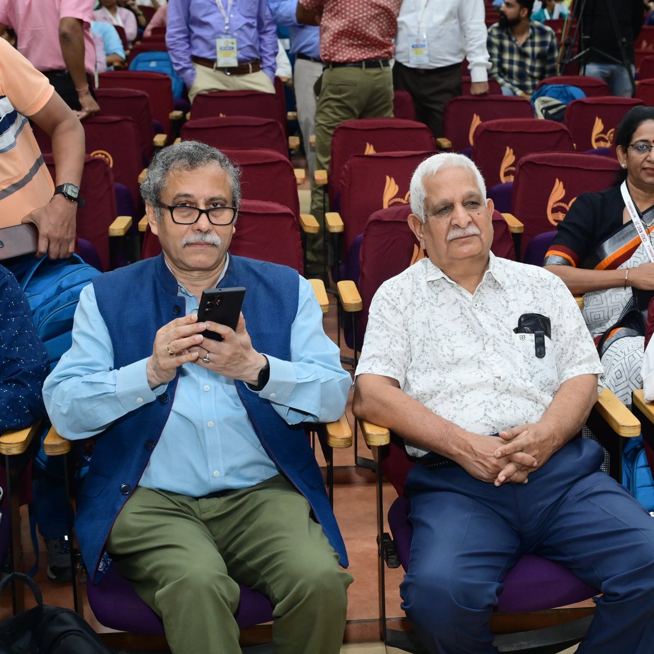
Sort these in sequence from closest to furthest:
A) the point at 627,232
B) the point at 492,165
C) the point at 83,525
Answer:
1. the point at 83,525
2. the point at 627,232
3. the point at 492,165

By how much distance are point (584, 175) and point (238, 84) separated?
2.60 metres

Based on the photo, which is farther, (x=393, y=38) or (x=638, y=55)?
(x=638, y=55)

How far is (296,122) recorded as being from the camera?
716 centimetres

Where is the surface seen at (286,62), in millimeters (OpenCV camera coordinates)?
(-319, -2106, 7043)

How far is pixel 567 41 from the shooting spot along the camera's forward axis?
6.80m

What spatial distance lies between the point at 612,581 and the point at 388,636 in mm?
549

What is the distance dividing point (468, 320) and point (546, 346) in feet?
0.68

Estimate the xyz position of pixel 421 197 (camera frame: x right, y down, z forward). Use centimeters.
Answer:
(25, -34, 231)

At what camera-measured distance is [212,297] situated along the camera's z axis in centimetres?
179

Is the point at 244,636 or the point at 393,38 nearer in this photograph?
the point at 244,636

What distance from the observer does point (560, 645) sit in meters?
1.99

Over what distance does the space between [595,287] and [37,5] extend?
9.73 ft

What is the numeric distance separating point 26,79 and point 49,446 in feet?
3.72

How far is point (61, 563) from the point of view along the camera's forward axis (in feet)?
8.18

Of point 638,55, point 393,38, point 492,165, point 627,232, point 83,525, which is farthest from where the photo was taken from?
point 638,55

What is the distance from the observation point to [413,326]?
2.23 meters

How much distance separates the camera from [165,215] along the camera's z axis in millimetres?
2062

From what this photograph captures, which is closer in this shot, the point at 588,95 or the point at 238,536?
the point at 238,536

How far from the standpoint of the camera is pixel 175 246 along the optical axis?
6.73ft

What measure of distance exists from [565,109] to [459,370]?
3.26 meters

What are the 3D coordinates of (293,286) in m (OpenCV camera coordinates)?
(-0.08, -0.10, 2.14)

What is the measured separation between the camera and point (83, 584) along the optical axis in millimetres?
2379
